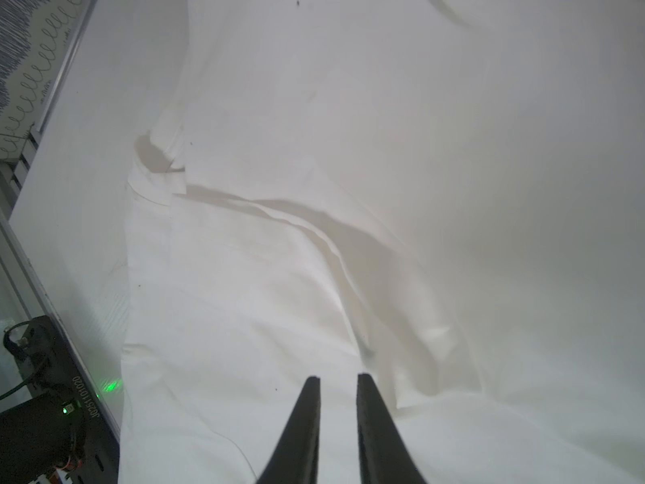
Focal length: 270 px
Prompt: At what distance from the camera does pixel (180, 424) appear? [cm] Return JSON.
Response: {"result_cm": 23.9}

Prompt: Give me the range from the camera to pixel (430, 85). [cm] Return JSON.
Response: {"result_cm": 14.5}

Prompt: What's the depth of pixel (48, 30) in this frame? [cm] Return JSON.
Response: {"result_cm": 29.8}

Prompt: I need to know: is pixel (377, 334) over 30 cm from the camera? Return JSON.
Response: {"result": false}

